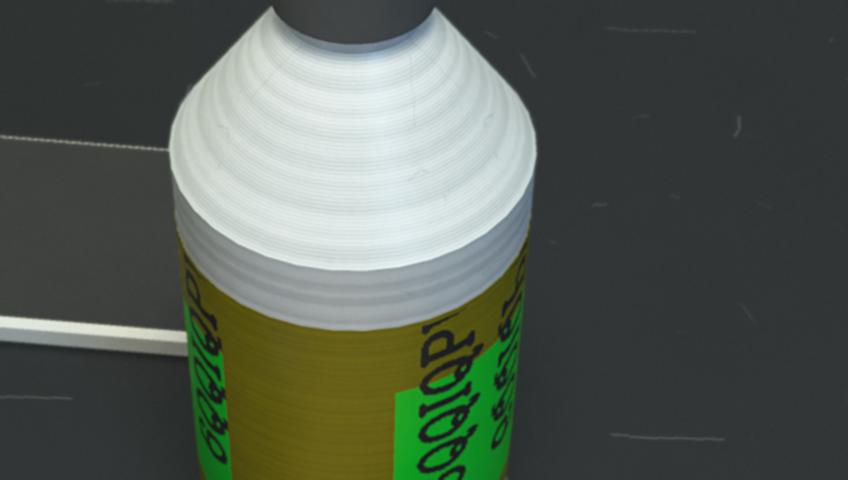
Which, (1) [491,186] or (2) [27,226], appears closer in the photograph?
(1) [491,186]

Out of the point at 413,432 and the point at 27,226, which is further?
the point at 27,226

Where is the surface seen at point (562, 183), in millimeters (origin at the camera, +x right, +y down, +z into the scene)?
(38, -15, 508)

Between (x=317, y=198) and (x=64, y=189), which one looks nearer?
(x=317, y=198)

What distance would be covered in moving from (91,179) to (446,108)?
0.610ft

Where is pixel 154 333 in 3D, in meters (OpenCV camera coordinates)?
(-0.066, 0.023, 0.455)

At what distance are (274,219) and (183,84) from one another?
0.699 feet

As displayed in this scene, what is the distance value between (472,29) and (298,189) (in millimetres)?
237

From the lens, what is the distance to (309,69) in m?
0.324

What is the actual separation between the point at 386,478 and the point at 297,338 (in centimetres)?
4.4

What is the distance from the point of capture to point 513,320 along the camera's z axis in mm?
369

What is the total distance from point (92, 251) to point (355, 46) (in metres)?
0.173

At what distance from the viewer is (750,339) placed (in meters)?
0.469

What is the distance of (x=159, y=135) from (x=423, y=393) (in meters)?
0.187

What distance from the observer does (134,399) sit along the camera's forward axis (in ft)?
1.474

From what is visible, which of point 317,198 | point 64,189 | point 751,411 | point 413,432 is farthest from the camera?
point 64,189

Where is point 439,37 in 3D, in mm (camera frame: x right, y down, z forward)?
(3, -36, 333)

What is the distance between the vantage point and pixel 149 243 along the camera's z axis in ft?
1.561

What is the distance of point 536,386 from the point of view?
45.6 centimetres

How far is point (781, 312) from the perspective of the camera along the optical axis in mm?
476

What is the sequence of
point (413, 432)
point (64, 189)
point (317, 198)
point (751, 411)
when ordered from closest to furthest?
point (317, 198) → point (413, 432) → point (751, 411) → point (64, 189)

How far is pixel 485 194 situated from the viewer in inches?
13.25

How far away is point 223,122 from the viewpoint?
1.102 feet
